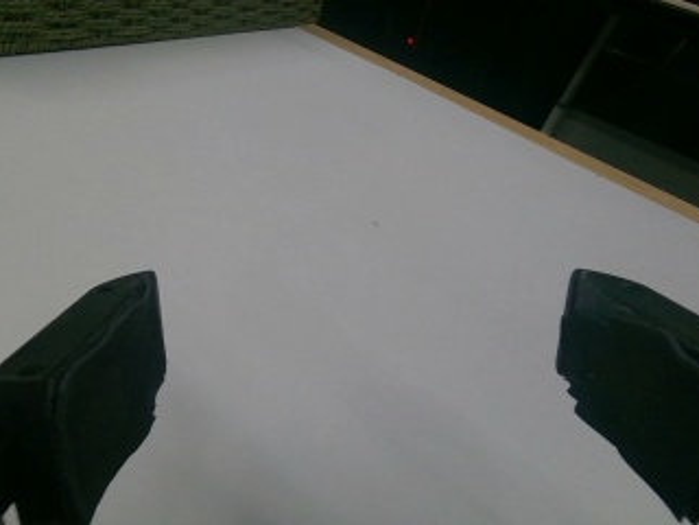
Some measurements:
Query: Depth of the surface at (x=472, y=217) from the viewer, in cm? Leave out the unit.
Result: 29.3
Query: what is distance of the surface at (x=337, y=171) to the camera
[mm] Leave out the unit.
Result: 292
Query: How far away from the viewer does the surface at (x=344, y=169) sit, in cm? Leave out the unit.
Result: 29.5
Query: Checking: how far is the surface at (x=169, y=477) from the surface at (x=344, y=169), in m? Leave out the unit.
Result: 0.207
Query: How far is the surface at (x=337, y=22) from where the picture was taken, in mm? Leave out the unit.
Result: 1585
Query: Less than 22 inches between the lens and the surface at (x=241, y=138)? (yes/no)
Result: Yes
